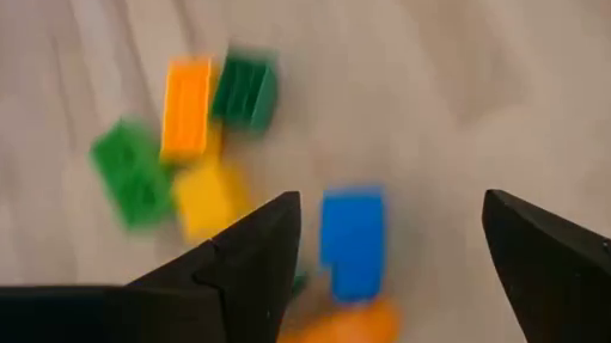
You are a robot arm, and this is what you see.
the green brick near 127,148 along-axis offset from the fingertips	0.123m
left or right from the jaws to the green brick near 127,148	left
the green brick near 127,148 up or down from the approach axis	down
